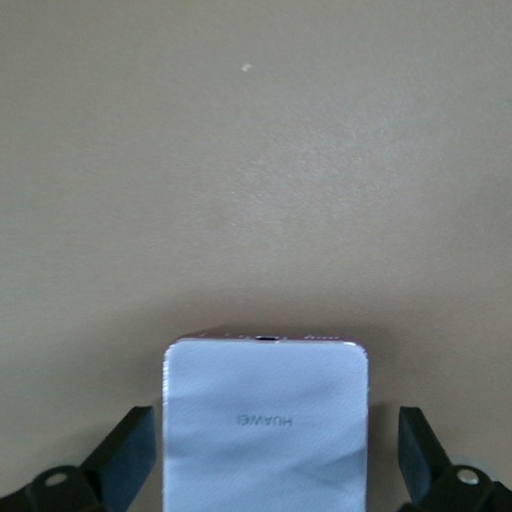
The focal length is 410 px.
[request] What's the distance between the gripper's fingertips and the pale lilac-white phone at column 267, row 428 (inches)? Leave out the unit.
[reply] 0.8
